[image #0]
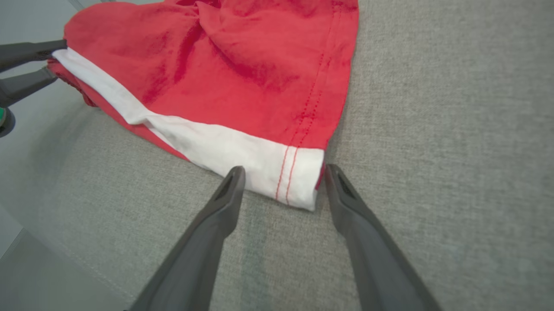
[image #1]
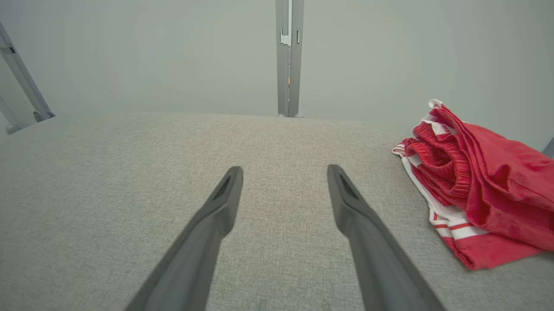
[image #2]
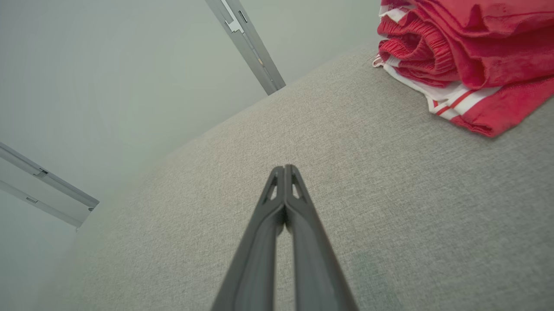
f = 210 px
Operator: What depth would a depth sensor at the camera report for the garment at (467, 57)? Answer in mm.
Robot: About 162mm.
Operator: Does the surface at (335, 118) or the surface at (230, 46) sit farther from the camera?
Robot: The surface at (230, 46).
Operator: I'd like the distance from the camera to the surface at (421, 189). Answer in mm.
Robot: About 158mm.
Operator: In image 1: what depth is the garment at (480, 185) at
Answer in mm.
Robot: About 189mm.
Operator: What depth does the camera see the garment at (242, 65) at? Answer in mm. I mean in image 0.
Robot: About 146mm.
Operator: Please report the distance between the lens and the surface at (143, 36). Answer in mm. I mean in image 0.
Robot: About 180mm.
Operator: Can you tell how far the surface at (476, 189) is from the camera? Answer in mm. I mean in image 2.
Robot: About 141mm.
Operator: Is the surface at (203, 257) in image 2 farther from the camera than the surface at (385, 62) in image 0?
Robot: Yes.
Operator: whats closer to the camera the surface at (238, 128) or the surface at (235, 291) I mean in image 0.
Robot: The surface at (235, 291).
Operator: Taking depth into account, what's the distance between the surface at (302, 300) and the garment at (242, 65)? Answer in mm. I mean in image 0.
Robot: About 139mm.
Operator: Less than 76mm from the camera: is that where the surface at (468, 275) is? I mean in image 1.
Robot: No.
